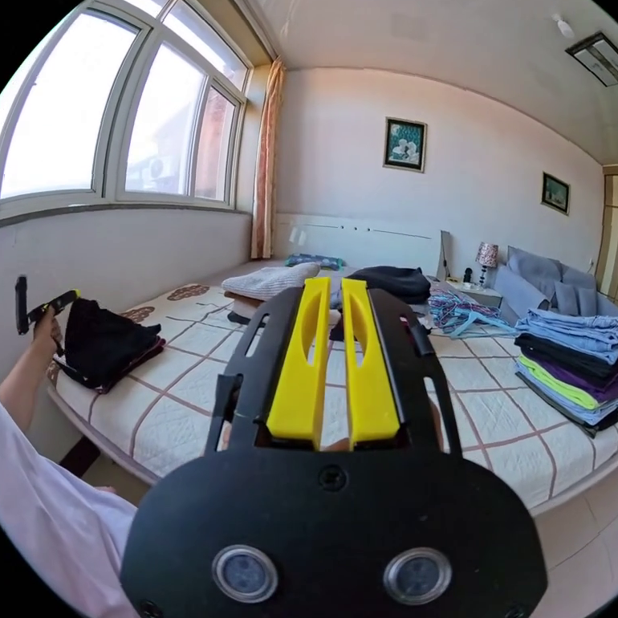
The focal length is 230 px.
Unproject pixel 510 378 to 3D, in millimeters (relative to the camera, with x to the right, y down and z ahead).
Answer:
(535, 189, 431)

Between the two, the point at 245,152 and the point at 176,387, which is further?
the point at 245,152

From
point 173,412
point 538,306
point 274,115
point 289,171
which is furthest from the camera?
point 289,171

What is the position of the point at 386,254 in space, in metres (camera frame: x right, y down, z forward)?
(0.656, -0.468, 1.822)

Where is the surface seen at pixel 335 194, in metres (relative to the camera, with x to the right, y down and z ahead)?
(0.213, -0.993, 1.809)

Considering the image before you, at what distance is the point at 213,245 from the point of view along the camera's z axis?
1364 millimetres

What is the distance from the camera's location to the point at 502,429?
0.29 meters

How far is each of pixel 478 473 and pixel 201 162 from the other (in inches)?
82.78

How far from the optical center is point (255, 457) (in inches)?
1.95

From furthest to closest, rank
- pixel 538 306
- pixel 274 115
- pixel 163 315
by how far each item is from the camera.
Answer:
pixel 274 115 → pixel 538 306 → pixel 163 315

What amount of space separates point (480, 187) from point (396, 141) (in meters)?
0.87

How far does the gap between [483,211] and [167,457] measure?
2.46m

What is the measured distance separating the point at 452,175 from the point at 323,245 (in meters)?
1.33

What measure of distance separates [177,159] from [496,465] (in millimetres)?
1887

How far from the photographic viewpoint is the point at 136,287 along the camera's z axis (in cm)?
84.3

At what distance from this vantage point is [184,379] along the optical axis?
444mm

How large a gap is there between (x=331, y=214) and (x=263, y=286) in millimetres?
1461

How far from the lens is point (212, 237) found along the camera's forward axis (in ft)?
4.39

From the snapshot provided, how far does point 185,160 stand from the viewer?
45.35 inches

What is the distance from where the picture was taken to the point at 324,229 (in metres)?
1.90

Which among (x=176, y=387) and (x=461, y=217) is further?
(x=461, y=217)

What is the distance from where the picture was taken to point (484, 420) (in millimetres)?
319

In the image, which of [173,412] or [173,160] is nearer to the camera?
[173,412]
